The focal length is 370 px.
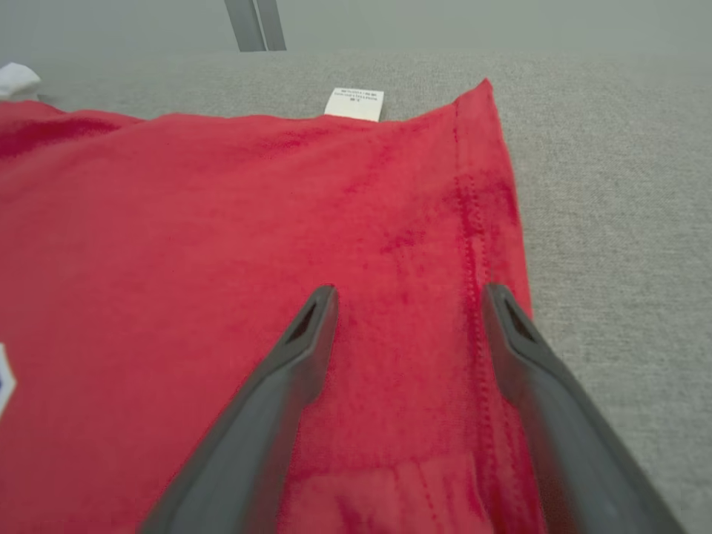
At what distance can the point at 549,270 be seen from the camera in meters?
0.119

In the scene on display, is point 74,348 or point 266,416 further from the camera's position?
point 74,348

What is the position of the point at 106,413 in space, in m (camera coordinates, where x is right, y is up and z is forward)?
(-0.065, -0.039, 0.101)

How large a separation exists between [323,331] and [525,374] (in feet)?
0.155

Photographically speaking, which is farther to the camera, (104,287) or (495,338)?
(104,287)

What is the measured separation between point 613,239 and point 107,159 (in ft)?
0.687

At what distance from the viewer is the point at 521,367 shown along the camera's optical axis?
0.074m

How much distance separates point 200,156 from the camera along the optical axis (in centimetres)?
16.8

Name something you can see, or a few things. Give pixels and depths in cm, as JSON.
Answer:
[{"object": "white label", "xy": [354, 102], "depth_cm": 18.7}, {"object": "red hem", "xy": [470, 223], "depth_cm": 12.6}]

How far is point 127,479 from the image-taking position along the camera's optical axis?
9.1cm

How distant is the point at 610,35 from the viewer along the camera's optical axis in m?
0.494

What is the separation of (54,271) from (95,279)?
0.017 m

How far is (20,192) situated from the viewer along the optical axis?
0.154 meters

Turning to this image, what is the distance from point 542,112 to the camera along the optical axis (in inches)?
7.50

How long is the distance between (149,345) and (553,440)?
0.353 ft

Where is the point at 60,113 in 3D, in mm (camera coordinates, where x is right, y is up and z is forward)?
(-144, 75, 188)

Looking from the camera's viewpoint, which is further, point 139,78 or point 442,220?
point 139,78

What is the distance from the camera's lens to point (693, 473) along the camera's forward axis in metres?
0.079
